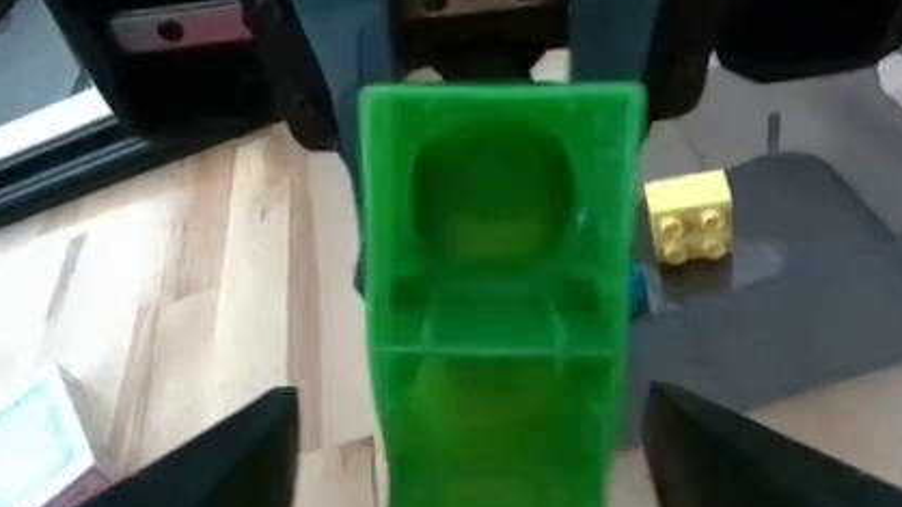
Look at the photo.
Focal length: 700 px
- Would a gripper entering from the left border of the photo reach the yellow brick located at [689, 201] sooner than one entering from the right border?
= no
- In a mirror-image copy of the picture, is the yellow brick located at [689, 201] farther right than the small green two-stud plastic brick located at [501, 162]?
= no
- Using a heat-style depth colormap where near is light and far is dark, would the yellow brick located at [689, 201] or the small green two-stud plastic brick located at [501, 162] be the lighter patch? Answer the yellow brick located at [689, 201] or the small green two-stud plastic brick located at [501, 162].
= the small green two-stud plastic brick
